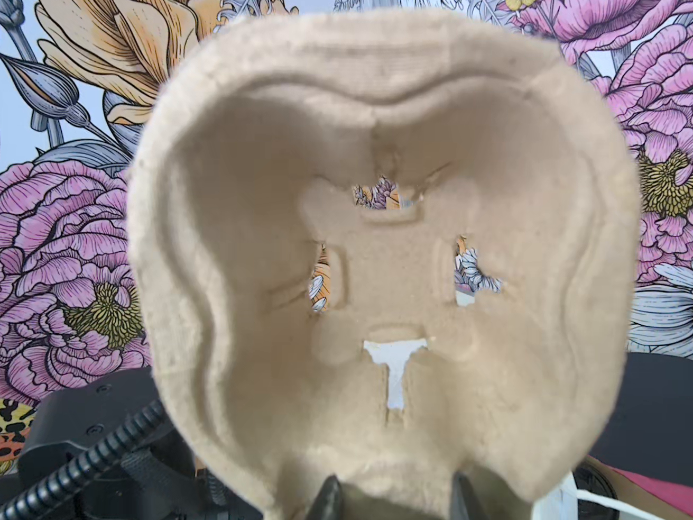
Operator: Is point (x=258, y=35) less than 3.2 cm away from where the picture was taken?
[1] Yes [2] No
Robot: 2
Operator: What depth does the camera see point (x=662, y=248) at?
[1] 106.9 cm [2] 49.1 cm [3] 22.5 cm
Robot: 2
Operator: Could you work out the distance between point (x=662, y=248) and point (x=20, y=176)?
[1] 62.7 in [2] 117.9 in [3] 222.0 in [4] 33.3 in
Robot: 4
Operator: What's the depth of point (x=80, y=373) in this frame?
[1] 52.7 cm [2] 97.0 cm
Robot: 1
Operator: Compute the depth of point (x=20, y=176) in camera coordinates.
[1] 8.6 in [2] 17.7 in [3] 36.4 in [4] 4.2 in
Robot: 2
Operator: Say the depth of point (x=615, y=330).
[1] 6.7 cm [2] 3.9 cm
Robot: 1
